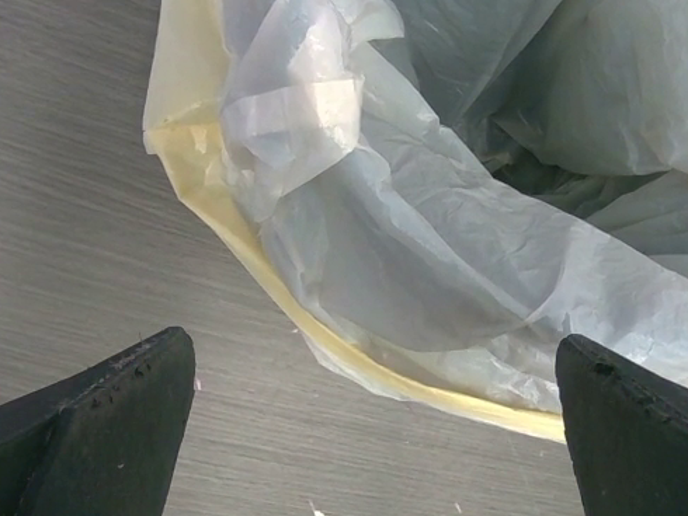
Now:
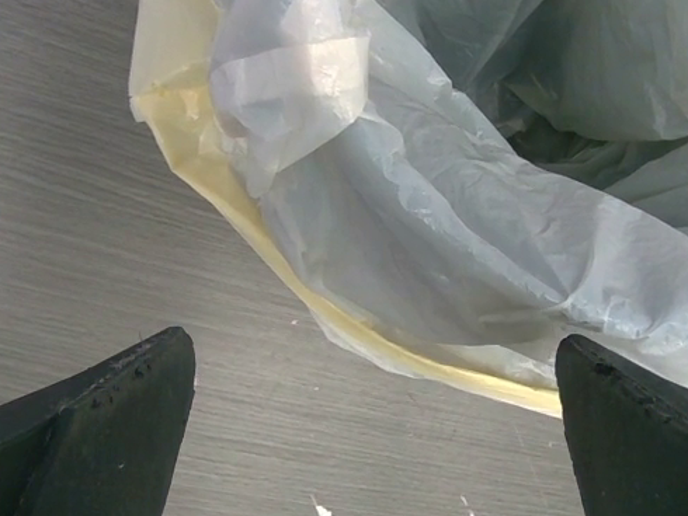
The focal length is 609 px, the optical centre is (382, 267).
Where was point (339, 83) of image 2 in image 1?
[338, 118]
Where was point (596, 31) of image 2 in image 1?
[580, 69]
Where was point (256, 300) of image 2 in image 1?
[256, 312]
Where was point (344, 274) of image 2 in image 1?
[341, 285]
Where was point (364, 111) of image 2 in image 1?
[359, 143]
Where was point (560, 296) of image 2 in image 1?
[531, 308]
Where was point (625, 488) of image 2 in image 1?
on the gripper
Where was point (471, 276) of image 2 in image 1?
[451, 289]
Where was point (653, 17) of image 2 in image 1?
[629, 59]
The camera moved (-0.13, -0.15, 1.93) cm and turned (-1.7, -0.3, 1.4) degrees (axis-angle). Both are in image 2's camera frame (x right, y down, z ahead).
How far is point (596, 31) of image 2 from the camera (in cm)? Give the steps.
Same point in image 1: (580, 69)
Lens distortion: small
With the camera's turn undone = (580, 69) rotated by (1.7, 0.3, -1.4) degrees = (580, 44)
Parallax in x = 580 - 596 = -16 px
Pixels from centre = 580 - 382 = 198 px
Depth = (focal length · move right - pixels from centre · move ahead) / parallax = (609 · (-0.13) - 198 · 1.93) / (-16) = (-79.17 - 382.14) / (-16) = -461.31 / (-16) = 28.8 cm
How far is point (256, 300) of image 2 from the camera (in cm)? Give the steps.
Same point in image 1: (256, 312)
Lens distortion: small
With the camera's turn undone = (256, 312) rotated by (1.7, 0.3, -1.4) degrees = (260, 297)
Parallax in x = 260 - 256 = 4 px, too small to triangulate
Depth by eye ≈ 37.7 cm
